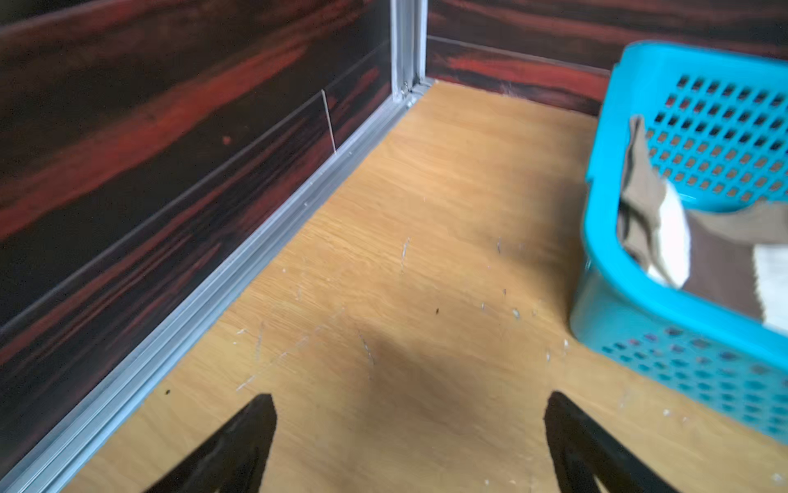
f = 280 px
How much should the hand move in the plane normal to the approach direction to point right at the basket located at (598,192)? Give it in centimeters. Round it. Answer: To line the gripper up with the basket located at (598,192) in its own frame, it should move 10 cm right and 5 cm up.
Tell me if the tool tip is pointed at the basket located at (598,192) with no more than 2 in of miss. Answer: no
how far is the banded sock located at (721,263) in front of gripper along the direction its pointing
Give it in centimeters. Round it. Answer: The banded sock located at (721,263) is 11 cm ahead.
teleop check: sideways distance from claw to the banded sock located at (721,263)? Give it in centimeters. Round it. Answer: 24 cm right to line up with the banded sock located at (721,263).
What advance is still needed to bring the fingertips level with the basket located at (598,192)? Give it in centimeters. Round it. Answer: It's 7 cm.
